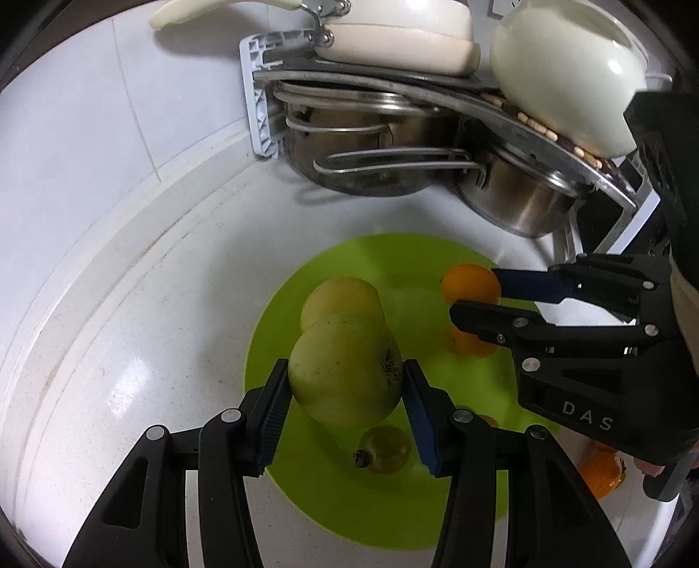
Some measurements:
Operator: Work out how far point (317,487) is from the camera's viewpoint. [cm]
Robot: 11.7 cm
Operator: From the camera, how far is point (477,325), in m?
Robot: 0.121 m
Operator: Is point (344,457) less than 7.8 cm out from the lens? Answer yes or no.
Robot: No
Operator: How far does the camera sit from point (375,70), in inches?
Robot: 6.3 in
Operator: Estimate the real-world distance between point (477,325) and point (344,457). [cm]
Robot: 10.2 cm
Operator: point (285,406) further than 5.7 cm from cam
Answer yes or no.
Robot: Yes
